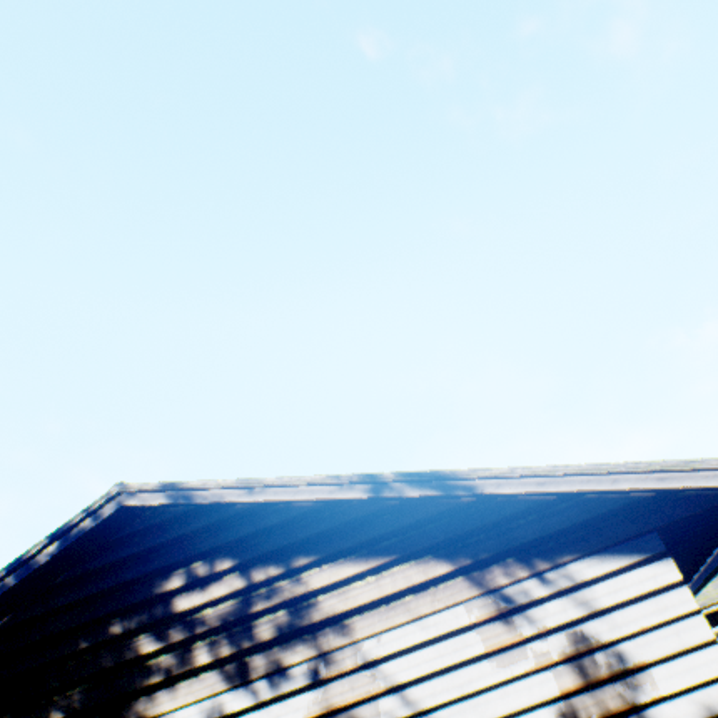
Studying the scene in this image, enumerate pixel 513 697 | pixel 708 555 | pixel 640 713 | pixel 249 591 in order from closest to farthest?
pixel 640 713 < pixel 513 697 < pixel 249 591 < pixel 708 555

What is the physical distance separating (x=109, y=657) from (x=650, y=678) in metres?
5.24

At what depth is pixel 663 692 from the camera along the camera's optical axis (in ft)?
13.1

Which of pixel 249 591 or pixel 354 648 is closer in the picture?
pixel 354 648

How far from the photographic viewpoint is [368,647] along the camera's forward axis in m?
5.01

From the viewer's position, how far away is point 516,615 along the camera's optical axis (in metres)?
4.67

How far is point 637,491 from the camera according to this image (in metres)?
4.45

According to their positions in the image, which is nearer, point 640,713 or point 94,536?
point 640,713

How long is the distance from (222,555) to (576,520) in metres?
3.77

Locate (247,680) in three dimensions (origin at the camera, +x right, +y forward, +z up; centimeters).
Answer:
(-101, 526, -310)

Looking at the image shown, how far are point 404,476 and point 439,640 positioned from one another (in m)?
1.48

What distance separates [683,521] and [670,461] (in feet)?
2.60

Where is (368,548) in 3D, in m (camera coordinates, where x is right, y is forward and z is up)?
(0.13, 5.51, -2.00)

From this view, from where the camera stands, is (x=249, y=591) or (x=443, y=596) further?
(x=249, y=591)

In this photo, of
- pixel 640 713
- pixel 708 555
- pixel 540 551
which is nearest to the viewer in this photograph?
pixel 640 713

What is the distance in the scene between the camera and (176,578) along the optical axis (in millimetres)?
6126

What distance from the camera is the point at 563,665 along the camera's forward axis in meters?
4.34

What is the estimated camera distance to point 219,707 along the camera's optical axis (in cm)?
522

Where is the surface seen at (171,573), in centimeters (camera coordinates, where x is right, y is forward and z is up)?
(-200, 618, -242)

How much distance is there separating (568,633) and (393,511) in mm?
2008

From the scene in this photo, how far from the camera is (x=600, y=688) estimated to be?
13.6 feet

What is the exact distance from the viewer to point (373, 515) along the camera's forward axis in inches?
224

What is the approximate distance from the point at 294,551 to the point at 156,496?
1.65 meters
